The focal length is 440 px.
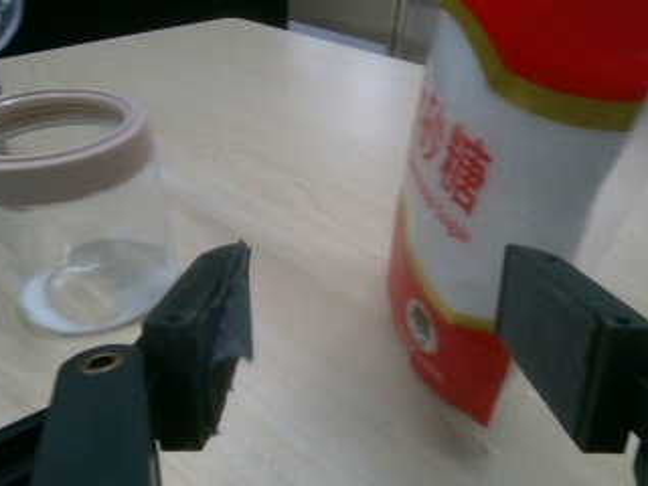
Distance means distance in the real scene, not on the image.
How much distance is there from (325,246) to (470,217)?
145mm

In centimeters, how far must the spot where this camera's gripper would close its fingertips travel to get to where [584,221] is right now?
6.2

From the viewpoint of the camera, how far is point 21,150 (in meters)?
0.195

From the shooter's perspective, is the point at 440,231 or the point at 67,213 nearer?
the point at 440,231

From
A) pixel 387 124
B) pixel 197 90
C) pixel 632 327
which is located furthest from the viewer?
pixel 197 90

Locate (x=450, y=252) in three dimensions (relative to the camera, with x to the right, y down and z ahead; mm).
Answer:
(42, 3, 145)

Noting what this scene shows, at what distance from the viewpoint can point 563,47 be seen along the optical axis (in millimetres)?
101

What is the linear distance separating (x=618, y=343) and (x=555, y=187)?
0.061 meters

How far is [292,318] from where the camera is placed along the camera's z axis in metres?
0.226

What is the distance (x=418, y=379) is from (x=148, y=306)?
0.444 feet

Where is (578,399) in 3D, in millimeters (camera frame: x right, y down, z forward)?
(43, 26, 73)

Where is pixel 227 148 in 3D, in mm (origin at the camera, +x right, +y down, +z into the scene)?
(-80, -78, 367)

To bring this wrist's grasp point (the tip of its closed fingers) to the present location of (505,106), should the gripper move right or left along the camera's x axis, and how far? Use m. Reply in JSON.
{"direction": "right", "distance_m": 0.037}

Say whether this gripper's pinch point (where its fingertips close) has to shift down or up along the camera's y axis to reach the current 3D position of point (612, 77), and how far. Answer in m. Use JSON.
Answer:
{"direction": "up", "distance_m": 0.044}

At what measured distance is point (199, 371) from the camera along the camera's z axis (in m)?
0.069

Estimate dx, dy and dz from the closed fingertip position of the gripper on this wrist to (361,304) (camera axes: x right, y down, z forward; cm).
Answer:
(0.9, 2.6, 12.2)

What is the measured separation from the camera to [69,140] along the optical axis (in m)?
0.202

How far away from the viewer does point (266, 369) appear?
202 mm

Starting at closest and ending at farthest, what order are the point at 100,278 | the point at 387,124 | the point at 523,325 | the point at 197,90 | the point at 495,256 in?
the point at 523,325 → the point at 495,256 → the point at 100,278 → the point at 387,124 → the point at 197,90

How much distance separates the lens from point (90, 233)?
0.183 meters

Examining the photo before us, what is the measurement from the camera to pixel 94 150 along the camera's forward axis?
0.547ft

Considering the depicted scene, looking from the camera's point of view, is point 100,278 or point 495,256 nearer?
point 495,256

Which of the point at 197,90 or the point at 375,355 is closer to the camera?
the point at 375,355

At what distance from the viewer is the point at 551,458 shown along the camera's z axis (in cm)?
17.3

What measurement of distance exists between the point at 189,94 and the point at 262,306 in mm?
309

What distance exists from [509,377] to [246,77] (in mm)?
445

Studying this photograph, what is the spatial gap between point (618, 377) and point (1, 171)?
187mm
